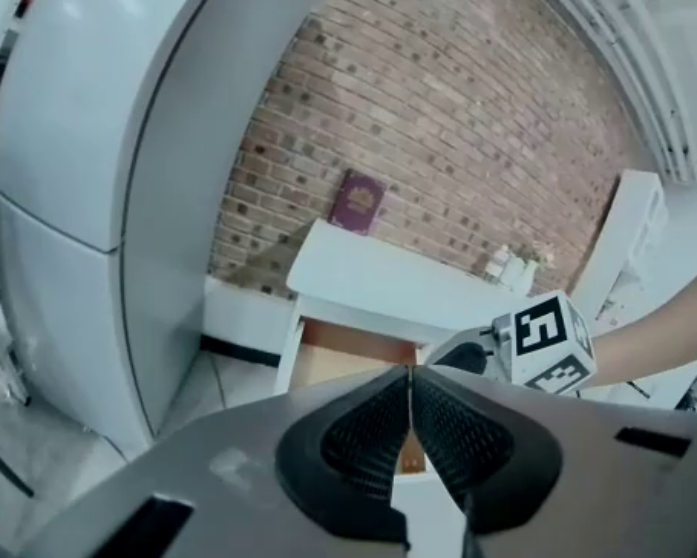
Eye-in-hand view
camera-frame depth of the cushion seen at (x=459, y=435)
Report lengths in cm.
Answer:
I can't answer that: there isn't a cushion in the photo.
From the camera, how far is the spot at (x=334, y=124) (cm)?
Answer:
It's 74.0 cm away.
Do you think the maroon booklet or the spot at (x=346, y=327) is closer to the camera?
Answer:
It looks like the spot at (x=346, y=327) is nearer.
